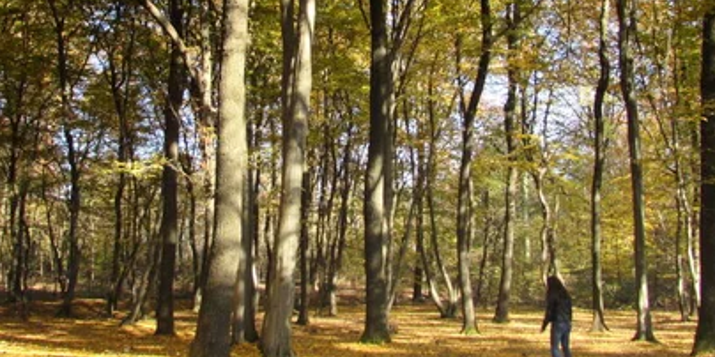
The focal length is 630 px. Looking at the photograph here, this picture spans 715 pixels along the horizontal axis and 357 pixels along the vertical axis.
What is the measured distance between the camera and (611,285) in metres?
38.0

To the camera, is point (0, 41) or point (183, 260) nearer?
point (0, 41)

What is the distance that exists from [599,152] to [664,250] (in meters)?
15.9

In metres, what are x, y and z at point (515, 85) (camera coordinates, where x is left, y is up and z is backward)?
(-5.87, 3.45, -23.36)

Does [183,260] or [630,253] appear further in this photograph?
[183,260]

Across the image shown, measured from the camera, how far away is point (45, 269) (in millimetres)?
54599

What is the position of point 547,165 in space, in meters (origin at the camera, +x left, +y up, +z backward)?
(-7.52, 0.53, -24.93)

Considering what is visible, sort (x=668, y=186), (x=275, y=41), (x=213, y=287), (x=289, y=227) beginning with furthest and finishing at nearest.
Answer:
(x=668, y=186)
(x=275, y=41)
(x=289, y=227)
(x=213, y=287)

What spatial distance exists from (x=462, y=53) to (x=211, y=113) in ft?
41.1

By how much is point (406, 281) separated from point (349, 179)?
19.7 meters

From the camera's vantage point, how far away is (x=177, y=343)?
1438 cm

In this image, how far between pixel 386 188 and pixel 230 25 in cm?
767

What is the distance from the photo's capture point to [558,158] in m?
27.2

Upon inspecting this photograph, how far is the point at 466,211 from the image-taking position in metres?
20.4

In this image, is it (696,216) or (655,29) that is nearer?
(655,29)

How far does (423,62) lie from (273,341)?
1428cm

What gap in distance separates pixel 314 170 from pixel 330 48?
324 inches

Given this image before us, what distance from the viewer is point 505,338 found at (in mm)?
17882

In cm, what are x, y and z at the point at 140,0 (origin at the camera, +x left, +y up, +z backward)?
(371, 304, -1077)

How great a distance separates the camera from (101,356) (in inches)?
447

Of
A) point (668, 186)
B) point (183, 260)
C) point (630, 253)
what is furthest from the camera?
point (183, 260)

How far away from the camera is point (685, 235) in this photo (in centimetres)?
2248

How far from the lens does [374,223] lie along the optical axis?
1480 cm
